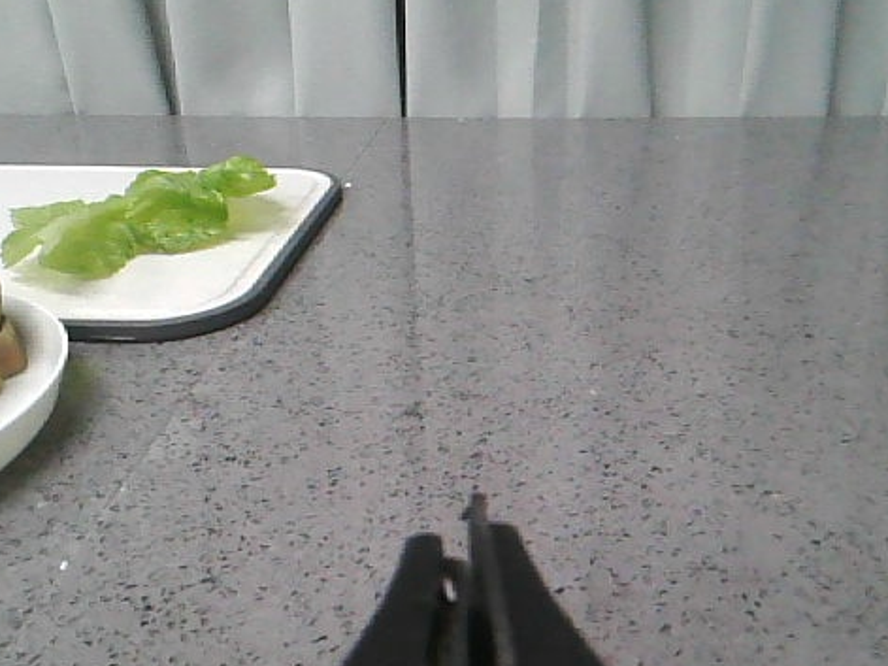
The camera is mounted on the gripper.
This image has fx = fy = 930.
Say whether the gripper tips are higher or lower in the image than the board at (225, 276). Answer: lower
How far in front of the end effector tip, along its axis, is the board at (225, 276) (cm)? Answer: 31.5 centimetres
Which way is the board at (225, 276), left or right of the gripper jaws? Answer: left
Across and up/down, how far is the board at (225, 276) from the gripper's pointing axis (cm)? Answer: 10.8 centimetres to the left / 4.9 centimetres down
